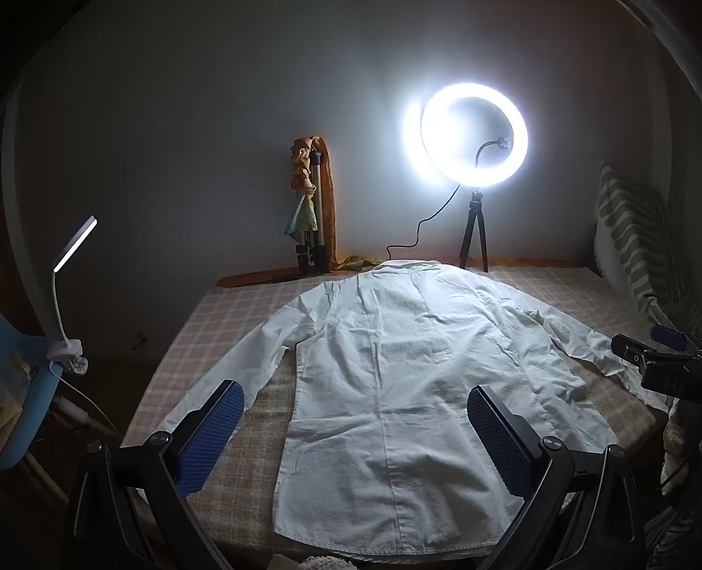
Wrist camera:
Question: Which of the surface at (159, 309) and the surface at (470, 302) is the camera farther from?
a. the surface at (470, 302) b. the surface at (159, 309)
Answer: b.

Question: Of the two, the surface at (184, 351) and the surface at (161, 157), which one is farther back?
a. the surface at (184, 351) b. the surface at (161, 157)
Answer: b.

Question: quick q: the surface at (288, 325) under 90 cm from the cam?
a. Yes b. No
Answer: a.

